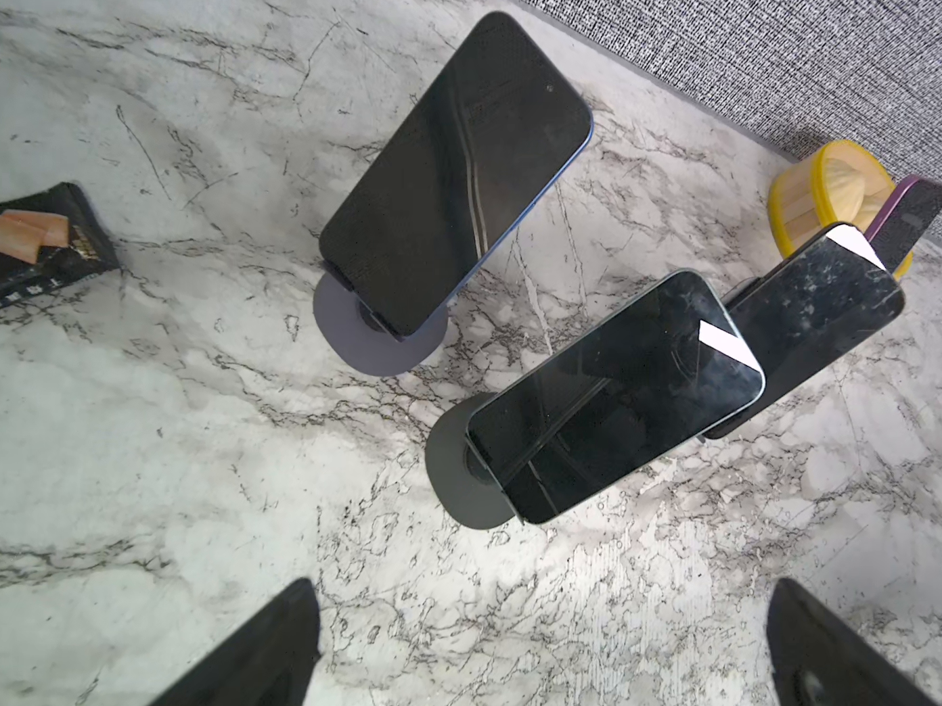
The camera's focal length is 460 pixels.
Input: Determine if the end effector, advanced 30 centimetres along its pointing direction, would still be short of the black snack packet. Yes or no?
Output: no
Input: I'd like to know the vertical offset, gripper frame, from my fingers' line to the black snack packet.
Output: up: 2.6 centimetres
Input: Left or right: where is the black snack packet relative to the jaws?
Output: left
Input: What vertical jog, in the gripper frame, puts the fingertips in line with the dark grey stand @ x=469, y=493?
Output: down: 13.1 centimetres
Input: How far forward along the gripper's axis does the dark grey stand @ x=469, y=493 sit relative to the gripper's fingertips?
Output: approx. 16.3 centimetres
